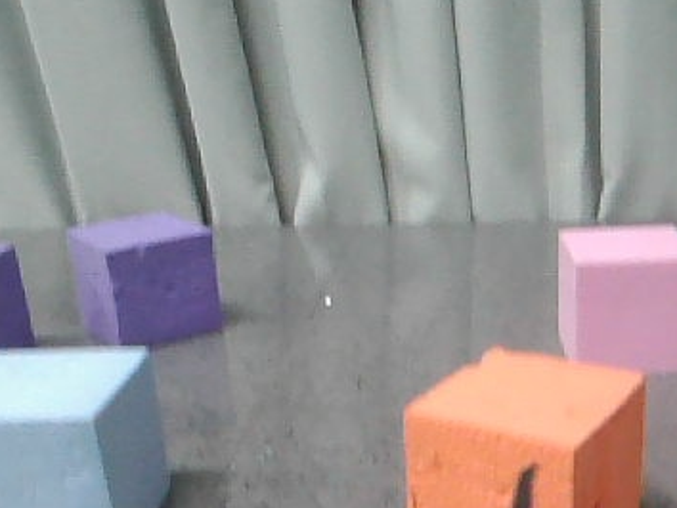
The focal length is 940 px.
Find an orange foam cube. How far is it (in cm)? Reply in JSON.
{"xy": [517, 411], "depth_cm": 29.5}
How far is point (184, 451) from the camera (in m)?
0.410
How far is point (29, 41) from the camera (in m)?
0.746
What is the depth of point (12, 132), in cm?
76.1
